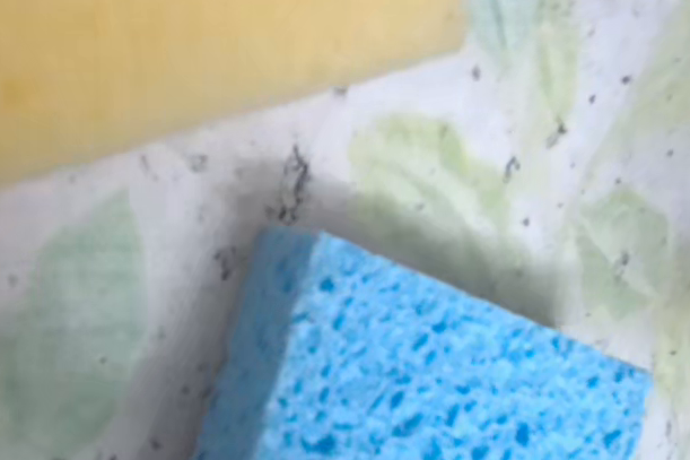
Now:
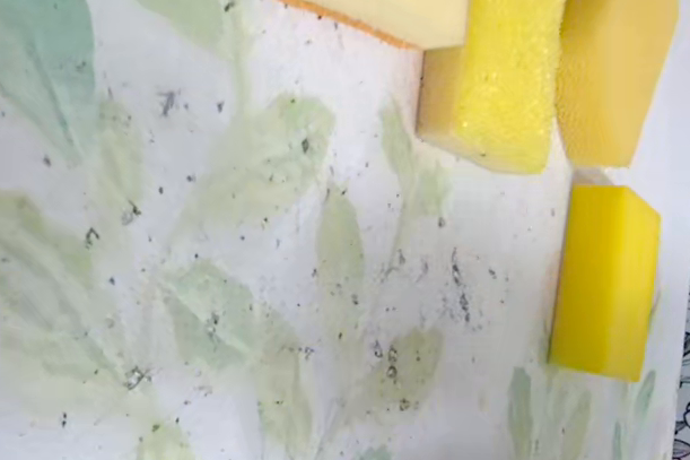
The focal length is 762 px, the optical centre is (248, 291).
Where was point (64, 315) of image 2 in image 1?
[472, 269]
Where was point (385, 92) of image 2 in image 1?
out of view
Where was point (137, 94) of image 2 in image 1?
out of view
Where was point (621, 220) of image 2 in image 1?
out of view
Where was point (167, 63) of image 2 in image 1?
out of view
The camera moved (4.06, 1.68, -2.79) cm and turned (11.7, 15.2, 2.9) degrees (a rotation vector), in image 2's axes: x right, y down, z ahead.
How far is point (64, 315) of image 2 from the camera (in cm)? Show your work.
Same point in image 1: (472, 269)
Lens distortion: small
With the camera's turn undone = (472, 269) rotated by (-11.7, -15.2, -2.9) degrees = (267, 419)
Disparity in x = 267 - 64 = 203 px
Pixels from centre = 267 - 248 = 19 px
Depth = (focal length · move right - pixels from centre · move ahead) / disparity = (762 · 4.06 - 19 · (-2.79)) / 203 = (3093.72 - (-53.01)) / 203 = 3146.73 / 203 = 15.5 cm
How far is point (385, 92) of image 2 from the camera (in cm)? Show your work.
Same point in image 1: out of view, so can't triangulate
Estimated depth ≈ 23.9 cm
